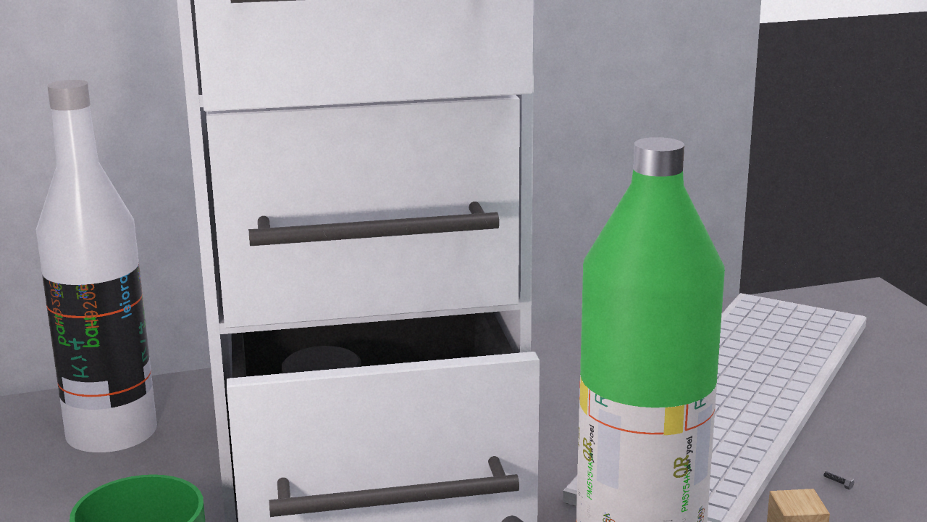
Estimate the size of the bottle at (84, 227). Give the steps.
Real size ~ 30.6 cm
Opposite edges: (66, 79), (113, 451)
Size in pixels = sqrt((113 - 66)**2 + (451 - 79)**2) = 375 px
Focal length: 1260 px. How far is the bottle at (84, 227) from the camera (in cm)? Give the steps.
Depth = focal length * real size / size in pixels = 1260 * 30.6 / 375 = 102.8 cm
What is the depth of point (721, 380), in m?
1.11
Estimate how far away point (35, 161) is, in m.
1.39
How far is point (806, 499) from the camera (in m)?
0.90
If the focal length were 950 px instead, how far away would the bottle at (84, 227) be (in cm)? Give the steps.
Depth = focal length * real size / size in pixels = 950 * 30.6 / 375 = 77.5 cm
